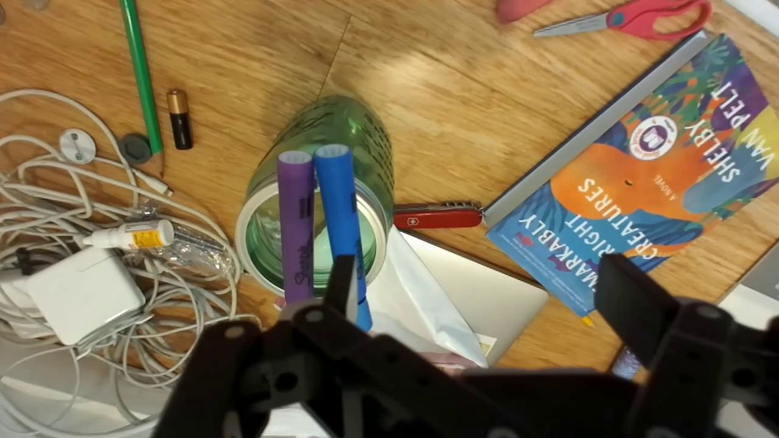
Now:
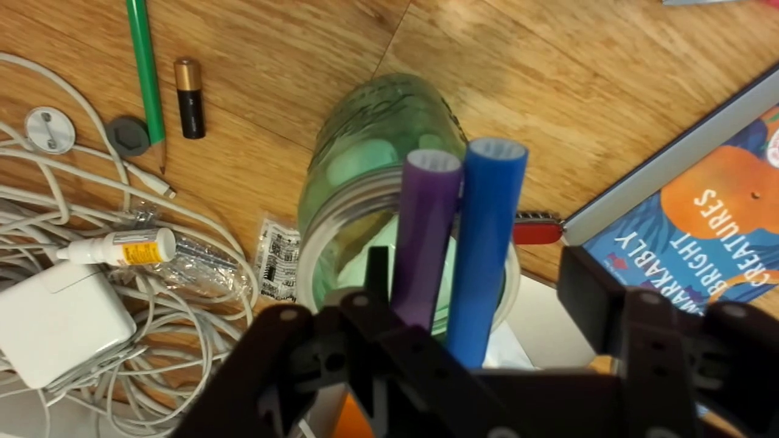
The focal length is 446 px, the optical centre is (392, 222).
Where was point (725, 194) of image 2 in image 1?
[603, 182]
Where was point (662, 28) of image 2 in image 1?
[540, 53]
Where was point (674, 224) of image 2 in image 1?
[565, 207]
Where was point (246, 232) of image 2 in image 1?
[229, 222]
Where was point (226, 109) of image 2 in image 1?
[207, 126]
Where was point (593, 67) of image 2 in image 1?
[490, 85]
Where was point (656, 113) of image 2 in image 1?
[547, 119]
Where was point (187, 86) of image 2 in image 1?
[177, 110]
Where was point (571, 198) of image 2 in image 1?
[488, 189]
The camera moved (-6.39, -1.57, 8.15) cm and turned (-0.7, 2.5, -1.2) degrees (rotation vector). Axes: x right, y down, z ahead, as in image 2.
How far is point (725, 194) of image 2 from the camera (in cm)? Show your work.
Same point in image 1: (603, 182)
Lens distortion: small
With the camera's turn undone = (603, 182) rotated by (0.7, -2.5, 1.2) degrees = (581, 181)
Disparity in x = 581 − 725 = -144 px
Pixels from centre = 581 − 392 = 189 px
Depth = (focal length × move right − pixels from centre × move ahead) ÷ disparity = (446 × (-6.39) − 189 × 8.15) ÷ (-144) = (-2849.94 − 1540.35) ÷ (-144) = -4390.29 ÷ (-144) = 30.5 cm
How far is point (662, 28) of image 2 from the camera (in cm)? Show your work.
Same point in image 1: (540, 53)
Lens distortion: small
With the camera's turn undone = (540, 53) rotated by (0.7, -2.5, 1.2) degrees = (523, 52)
Disparity in x = 523 − 662 = -139 px
Pixels from centre = 523 − 392 = 131 px
Depth = (focal length × move right − pixels from centre × move ahead) ÷ disparity = (446 × (-6.39) − 131 × 8.15) ÷ (-139) = (-2849.94 − 1067.65) ÷ (-139) = -3917.59 ÷ (-139) = 28.2 cm
